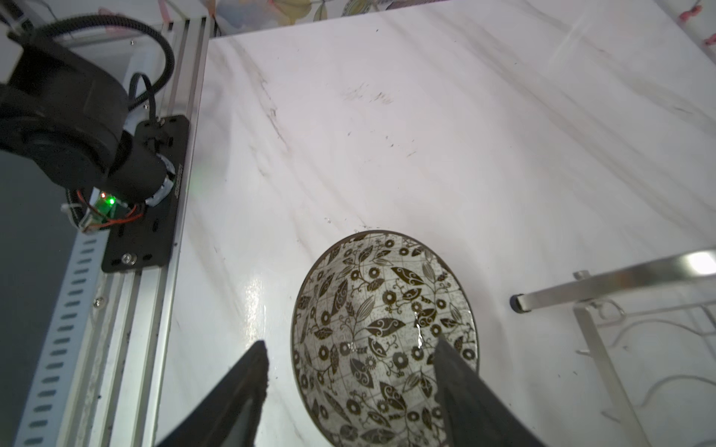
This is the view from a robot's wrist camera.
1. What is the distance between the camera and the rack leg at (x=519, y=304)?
Approximately 9.1 in
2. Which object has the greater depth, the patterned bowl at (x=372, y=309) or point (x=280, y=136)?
Point (x=280, y=136)
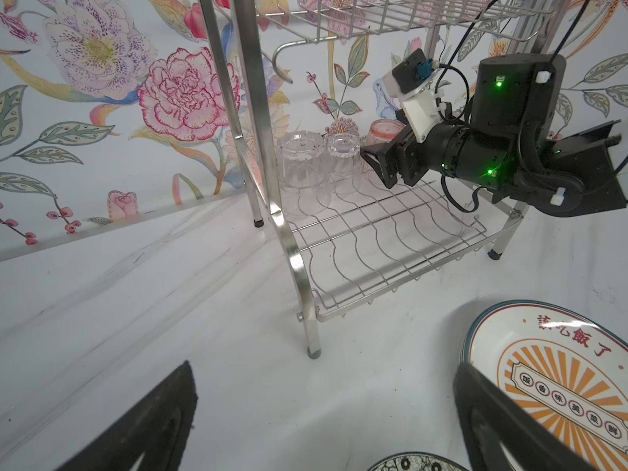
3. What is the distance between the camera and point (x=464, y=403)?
Approximately 3.4 in
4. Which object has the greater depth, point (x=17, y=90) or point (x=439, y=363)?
Point (x=17, y=90)
